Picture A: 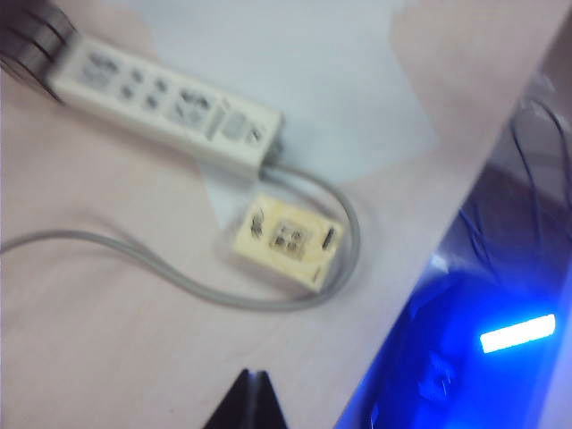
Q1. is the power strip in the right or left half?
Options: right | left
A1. left

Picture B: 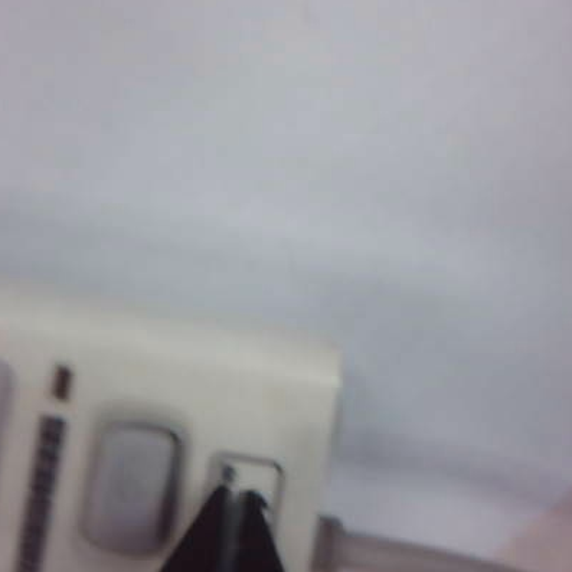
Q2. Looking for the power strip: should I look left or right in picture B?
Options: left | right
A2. left

